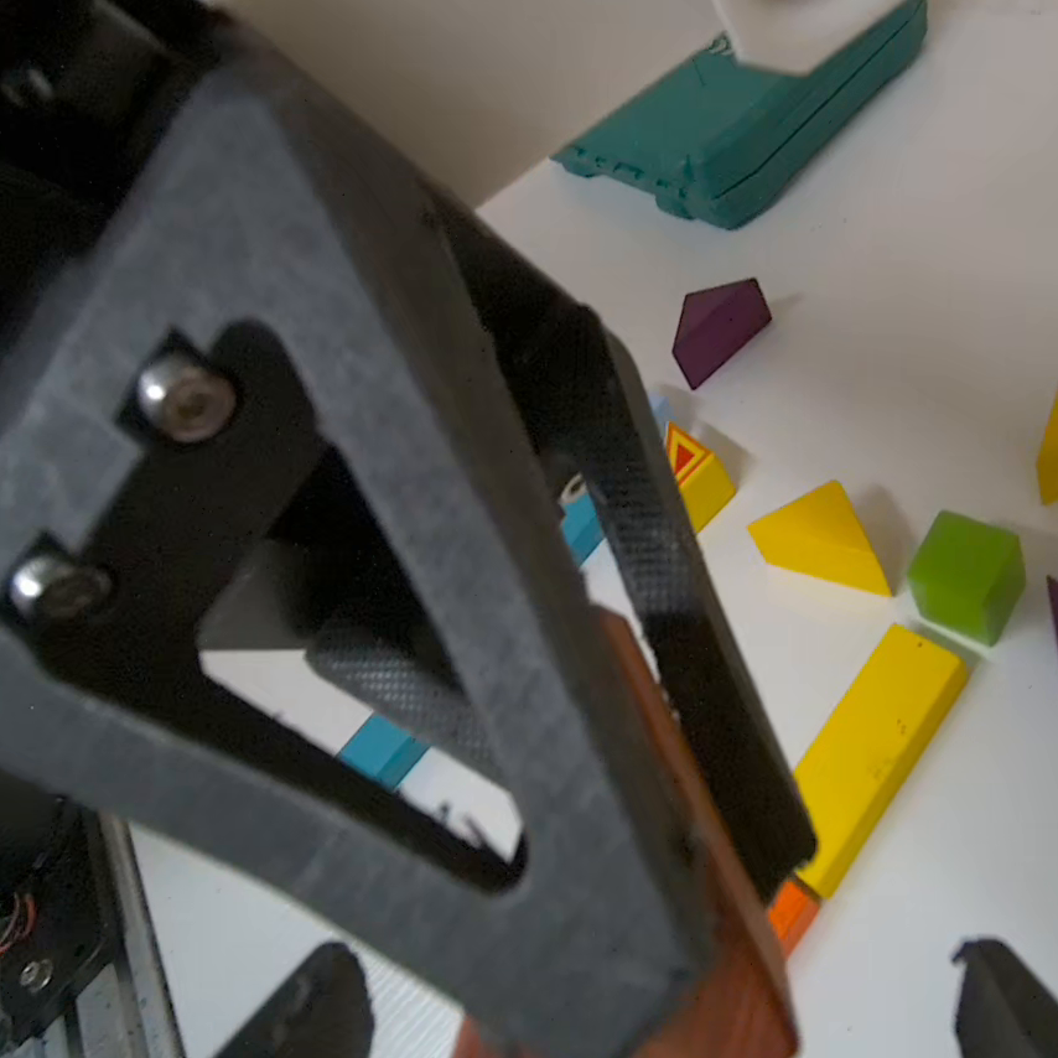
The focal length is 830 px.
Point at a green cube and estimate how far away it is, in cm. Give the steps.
Position in the image: (971, 563)
Opposite edges: (945, 626), (989, 524)
Size in pixels = sqrt((989 - 945)^2 + (626 - 524)^2) = 111 px
Actual size: about 3.8 cm
Distance from the camera = focal length * actual size / size in pixels = 830 * 3.8 / 111 = 28.4 cm
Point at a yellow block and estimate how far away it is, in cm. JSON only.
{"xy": [890, 712], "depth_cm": 29.7}
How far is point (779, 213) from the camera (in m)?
0.50
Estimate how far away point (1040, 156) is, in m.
0.43
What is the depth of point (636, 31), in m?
0.10
